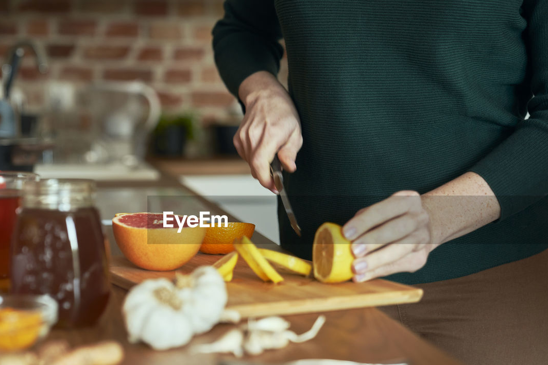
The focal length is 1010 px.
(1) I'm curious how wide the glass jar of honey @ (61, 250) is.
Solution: Around 3.2 in.
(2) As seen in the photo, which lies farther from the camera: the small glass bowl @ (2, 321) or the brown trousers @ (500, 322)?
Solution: The brown trousers.
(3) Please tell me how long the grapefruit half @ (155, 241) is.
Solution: Around 3.8 in.
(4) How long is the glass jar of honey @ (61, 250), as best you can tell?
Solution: Around 5.3 in.
